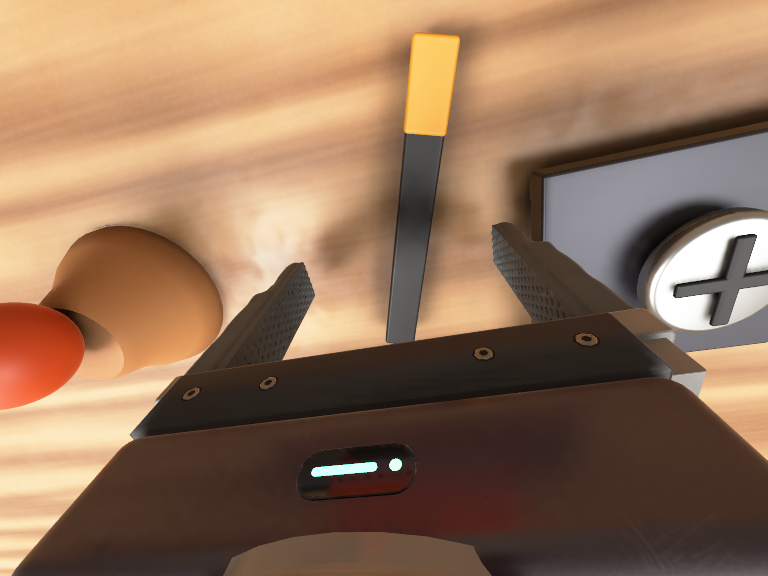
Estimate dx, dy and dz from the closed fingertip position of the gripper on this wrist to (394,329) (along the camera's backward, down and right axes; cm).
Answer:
(-2.3, 4.3, -0.1)

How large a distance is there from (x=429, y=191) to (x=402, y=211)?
0.02m

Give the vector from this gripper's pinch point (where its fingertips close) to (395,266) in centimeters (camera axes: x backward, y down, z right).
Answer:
(-0.1, 0.2, -0.1)

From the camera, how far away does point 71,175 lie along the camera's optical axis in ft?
0.63

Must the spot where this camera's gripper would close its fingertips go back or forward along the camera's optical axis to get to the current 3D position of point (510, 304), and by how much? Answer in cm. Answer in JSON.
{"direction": "forward", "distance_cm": 3.4}

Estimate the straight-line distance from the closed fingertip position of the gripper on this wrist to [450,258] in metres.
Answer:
0.04

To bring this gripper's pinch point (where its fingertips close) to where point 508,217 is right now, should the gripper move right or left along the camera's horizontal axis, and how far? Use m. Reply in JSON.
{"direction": "right", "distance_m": 0.069}

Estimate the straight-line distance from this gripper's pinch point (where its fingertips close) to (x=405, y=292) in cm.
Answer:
2.1

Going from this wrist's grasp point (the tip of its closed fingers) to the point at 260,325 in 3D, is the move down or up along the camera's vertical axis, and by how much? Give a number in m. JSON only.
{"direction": "down", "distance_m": 0.031}

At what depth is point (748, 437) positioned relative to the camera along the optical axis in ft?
0.88

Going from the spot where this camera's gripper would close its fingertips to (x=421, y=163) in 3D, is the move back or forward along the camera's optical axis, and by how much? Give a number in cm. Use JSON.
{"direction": "back", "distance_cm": 2.6}

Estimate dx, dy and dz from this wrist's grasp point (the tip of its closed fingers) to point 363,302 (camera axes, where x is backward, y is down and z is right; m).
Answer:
(-0.040, 0.026, -0.023)

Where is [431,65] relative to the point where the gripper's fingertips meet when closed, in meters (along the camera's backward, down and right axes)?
(0.046, -0.085, 0.013)

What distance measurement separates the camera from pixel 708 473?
38mm

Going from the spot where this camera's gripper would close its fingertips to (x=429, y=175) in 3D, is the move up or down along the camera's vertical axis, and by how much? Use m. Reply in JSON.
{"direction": "up", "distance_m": 0.043}

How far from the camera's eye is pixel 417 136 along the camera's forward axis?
15.4 cm

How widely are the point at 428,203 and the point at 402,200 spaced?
0.047 feet

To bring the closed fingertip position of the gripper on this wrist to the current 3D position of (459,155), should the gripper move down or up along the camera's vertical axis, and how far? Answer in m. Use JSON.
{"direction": "up", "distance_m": 0.060}

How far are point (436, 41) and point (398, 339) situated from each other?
16.2cm

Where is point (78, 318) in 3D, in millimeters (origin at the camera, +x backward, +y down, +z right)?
(-171, 17, -169)
